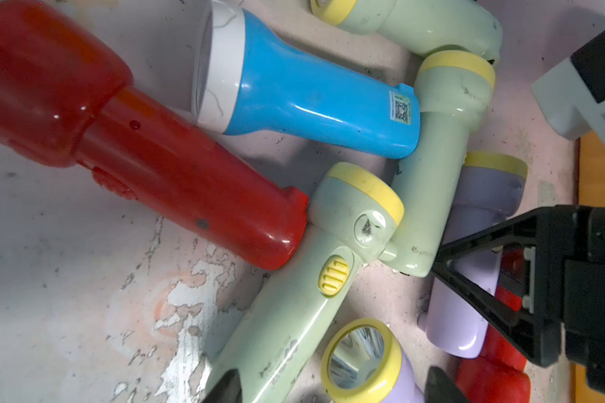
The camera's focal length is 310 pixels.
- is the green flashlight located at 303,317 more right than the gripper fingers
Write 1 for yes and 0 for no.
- 0
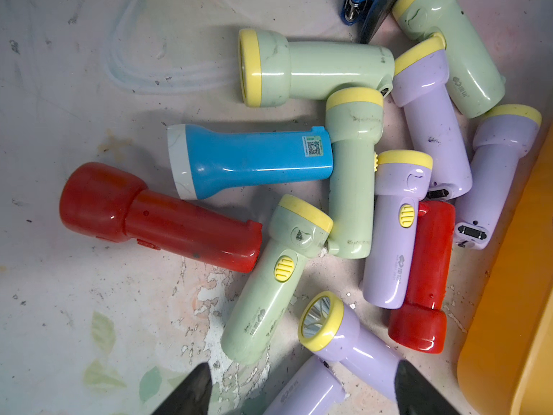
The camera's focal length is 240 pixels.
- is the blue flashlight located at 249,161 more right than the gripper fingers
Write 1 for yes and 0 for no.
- 0
